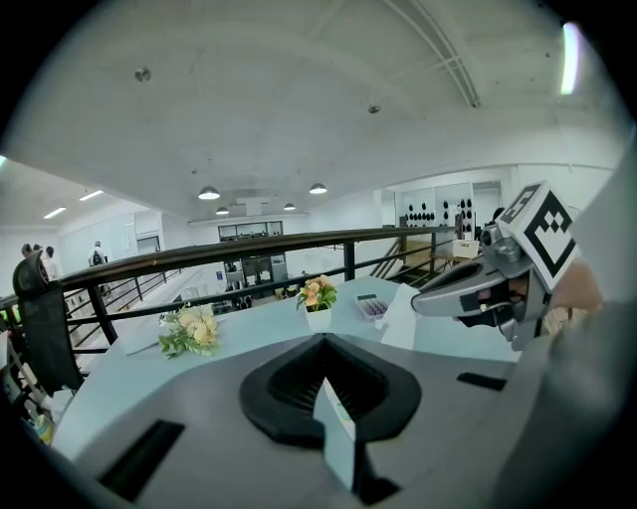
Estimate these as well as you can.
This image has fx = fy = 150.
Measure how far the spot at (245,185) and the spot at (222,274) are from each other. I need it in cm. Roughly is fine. Approx. 387 cm
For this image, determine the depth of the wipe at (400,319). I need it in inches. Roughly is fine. Approx. 6 in
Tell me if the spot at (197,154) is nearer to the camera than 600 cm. Yes
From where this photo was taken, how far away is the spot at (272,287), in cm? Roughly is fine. Approx. 70 cm
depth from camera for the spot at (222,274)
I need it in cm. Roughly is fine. Approx. 585 cm
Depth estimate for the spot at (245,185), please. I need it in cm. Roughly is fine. Approx. 479 cm
